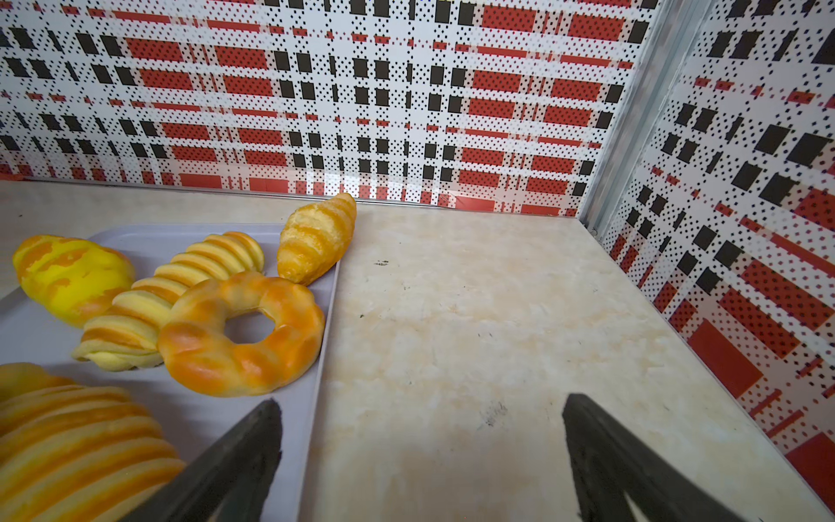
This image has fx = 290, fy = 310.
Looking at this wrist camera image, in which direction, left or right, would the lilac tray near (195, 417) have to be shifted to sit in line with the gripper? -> right
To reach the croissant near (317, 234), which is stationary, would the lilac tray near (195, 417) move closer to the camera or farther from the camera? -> farther
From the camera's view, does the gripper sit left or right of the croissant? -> right
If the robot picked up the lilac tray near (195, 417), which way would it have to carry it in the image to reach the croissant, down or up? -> up
